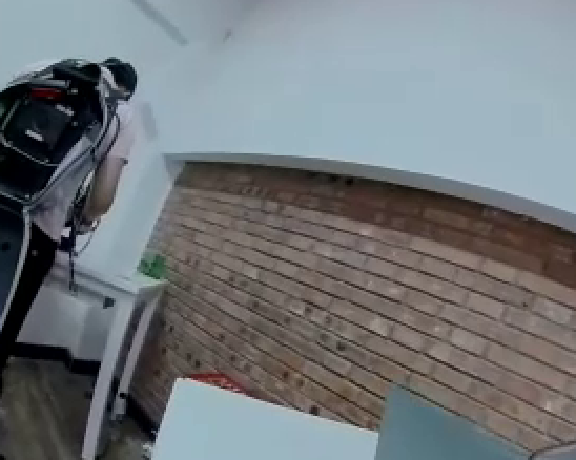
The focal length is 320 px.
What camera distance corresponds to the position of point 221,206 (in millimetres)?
1659

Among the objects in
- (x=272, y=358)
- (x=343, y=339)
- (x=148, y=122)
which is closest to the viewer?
(x=343, y=339)

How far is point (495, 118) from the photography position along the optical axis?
87.7cm

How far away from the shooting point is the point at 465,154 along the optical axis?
87.8cm

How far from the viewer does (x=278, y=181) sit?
1.49 m

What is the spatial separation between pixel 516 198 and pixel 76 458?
1.81 m

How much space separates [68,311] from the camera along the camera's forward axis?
1.76 metres

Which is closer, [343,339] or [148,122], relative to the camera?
[343,339]

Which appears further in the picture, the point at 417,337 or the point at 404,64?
the point at 404,64

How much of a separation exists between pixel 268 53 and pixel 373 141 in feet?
3.39

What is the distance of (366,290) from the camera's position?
39.77 inches

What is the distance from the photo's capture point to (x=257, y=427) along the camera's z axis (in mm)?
378

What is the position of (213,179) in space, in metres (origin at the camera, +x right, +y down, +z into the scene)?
(-0.400, -0.278, 1.812)

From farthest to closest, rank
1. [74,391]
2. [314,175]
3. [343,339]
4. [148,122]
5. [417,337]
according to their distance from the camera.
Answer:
[148,122], [74,391], [314,175], [343,339], [417,337]

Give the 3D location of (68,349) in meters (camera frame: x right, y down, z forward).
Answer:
(-1.403, 0.636, 1.759)

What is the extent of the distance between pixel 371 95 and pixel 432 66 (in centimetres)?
24.3

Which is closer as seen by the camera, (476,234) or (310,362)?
(476,234)

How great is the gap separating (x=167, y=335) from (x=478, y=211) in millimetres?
1468

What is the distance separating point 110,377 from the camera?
1.06 metres

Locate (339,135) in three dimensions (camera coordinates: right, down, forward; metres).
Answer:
(0.176, -0.345, 1.187)

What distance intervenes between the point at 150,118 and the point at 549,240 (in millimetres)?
2092

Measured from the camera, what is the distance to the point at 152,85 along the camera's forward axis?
1966mm

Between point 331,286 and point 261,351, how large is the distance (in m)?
0.37
